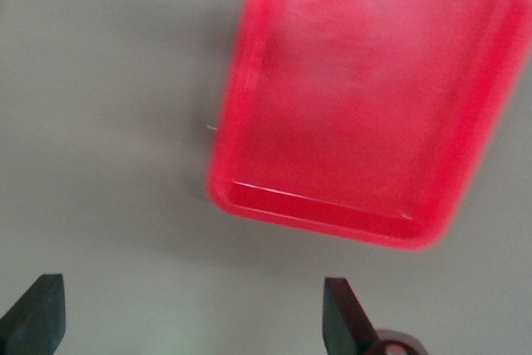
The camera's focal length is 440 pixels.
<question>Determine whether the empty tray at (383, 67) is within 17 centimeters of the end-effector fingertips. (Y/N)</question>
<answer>N</answer>
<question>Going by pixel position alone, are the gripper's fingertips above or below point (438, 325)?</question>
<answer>above</answer>
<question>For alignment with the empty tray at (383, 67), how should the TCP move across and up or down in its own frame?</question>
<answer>right: 17.1 centimeters, up: 8.5 centimeters</answer>
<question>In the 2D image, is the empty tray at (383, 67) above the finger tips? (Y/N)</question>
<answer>Y</answer>
